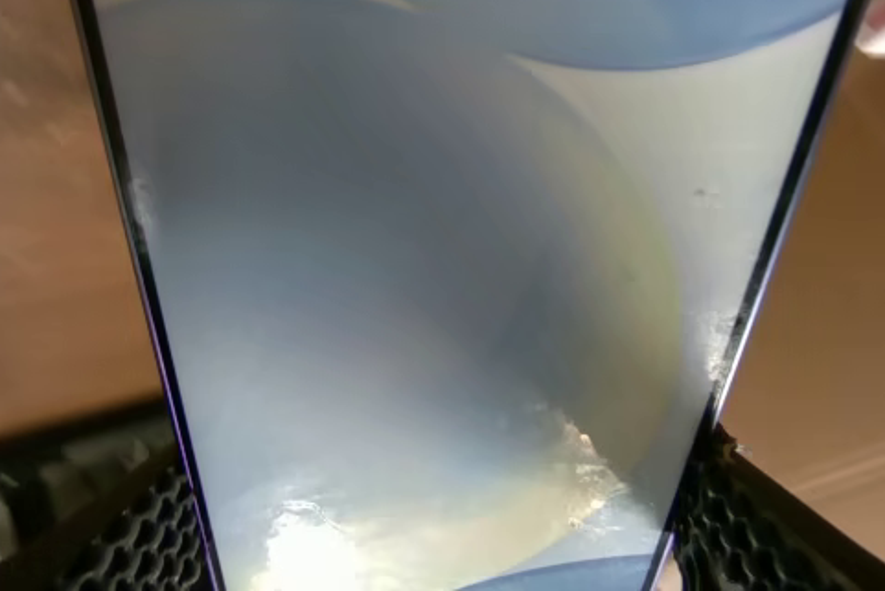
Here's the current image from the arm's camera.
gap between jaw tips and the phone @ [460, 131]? Roughly 5.5 centimeters.
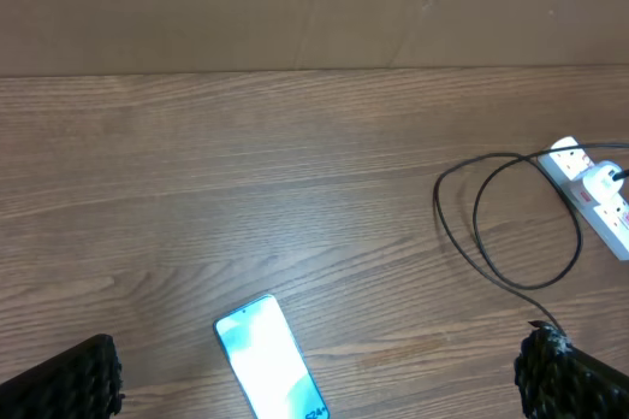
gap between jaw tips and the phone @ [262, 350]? Roughly 37.2 centimeters.
